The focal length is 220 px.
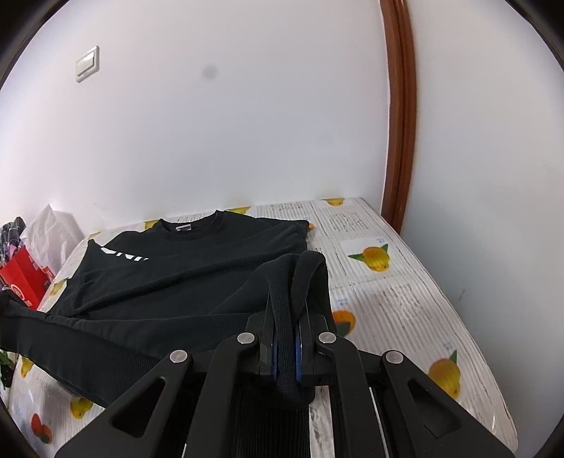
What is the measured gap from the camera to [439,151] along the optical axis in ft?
1.230

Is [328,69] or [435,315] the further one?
[328,69]

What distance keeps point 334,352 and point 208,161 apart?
519 mm

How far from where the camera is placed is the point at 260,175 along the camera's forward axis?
52.7cm

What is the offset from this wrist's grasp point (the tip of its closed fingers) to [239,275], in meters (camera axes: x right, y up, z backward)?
(-0.070, -0.021, -0.187)

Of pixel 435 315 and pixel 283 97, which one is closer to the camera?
pixel 435 315

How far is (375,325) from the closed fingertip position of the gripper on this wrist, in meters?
0.194

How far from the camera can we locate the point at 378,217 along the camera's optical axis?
1.612ft

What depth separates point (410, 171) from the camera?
49.4 centimetres

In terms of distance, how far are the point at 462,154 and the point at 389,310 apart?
13.56 inches

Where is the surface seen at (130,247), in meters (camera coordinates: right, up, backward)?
(-0.353, -0.025, -0.399)

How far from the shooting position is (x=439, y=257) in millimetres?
430

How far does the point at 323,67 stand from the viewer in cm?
39.5

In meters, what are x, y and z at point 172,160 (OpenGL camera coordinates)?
(-0.286, 0.191, -0.469)

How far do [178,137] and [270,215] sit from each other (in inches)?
11.98

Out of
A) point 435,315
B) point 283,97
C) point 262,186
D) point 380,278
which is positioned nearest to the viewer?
point 435,315

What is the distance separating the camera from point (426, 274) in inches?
12.78

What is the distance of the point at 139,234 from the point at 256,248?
1.032 ft

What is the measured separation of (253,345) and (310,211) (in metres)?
0.467

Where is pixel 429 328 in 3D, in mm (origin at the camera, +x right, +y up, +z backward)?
(204, -130, -238)

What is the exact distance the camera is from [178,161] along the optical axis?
0.473m

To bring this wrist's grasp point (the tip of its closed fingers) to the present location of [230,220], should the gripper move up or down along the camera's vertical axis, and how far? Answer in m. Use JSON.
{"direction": "up", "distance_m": 0.071}

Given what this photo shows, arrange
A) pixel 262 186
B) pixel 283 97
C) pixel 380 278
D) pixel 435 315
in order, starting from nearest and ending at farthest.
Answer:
pixel 435 315, pixel 380 278, pixel 283 97, pixel 262 186

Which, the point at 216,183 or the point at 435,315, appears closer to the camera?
the point at 435,315

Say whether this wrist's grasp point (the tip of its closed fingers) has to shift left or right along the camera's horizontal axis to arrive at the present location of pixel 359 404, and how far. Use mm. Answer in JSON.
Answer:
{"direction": "right", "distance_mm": 19}

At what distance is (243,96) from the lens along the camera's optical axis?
416 mm

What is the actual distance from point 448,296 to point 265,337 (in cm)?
51.6
